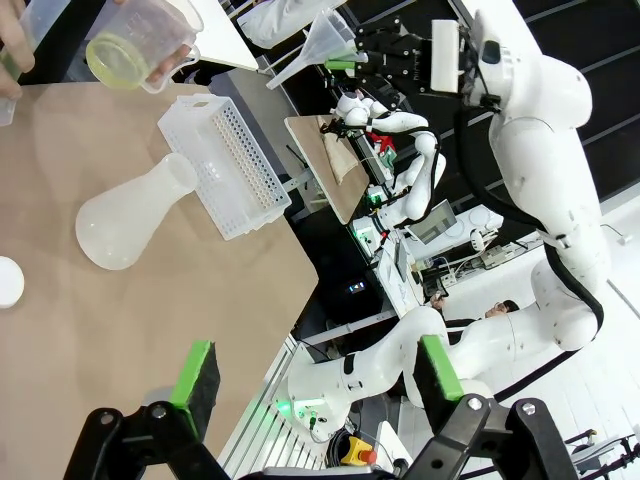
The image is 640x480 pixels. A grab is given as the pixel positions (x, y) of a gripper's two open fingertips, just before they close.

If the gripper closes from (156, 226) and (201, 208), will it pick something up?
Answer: No

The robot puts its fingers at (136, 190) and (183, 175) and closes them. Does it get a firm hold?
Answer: Yes

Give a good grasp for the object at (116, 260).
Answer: [[139, 165], [176, 215]]

